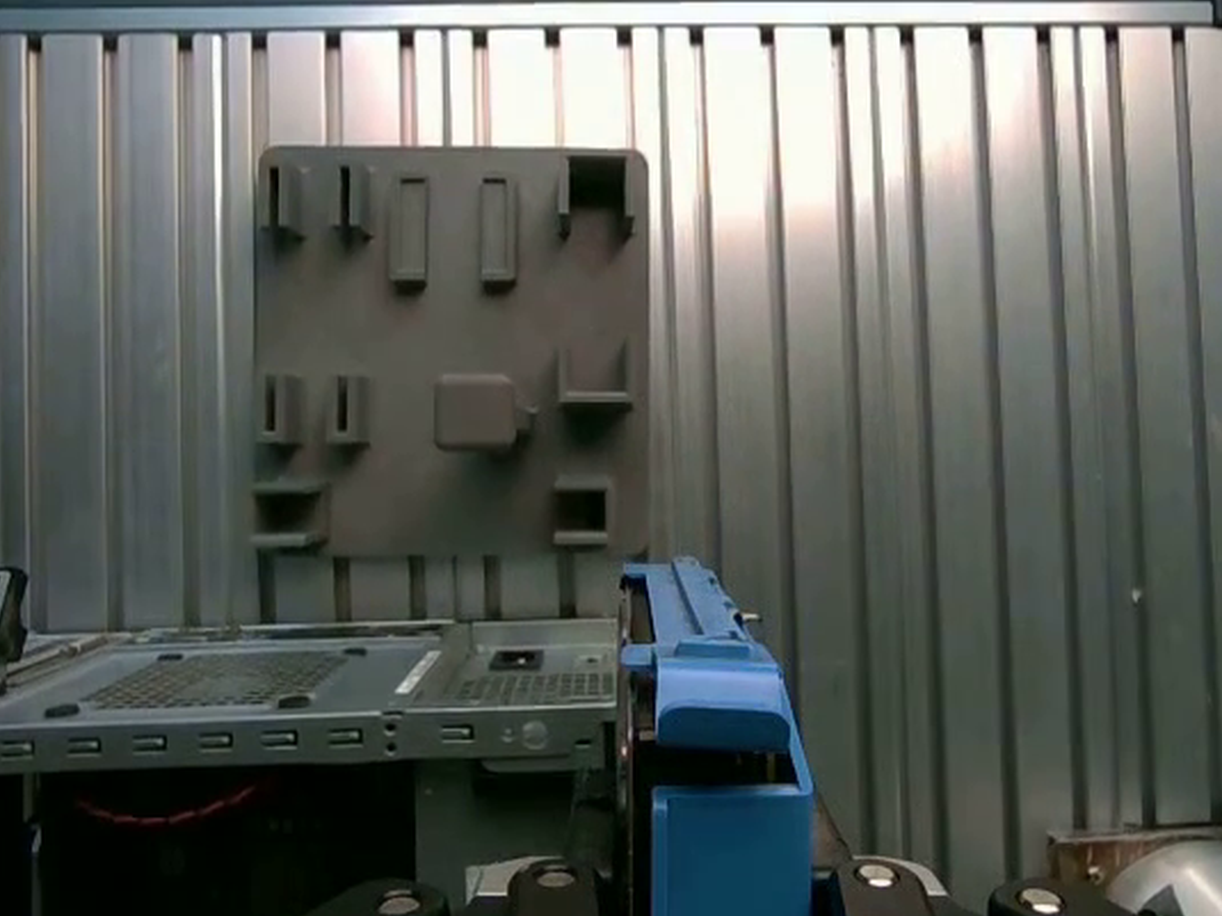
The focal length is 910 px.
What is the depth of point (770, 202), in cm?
49.9
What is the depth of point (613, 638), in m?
0.469
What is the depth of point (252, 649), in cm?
41.3
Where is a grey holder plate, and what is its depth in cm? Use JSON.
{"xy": [453, 295], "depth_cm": 47.6}
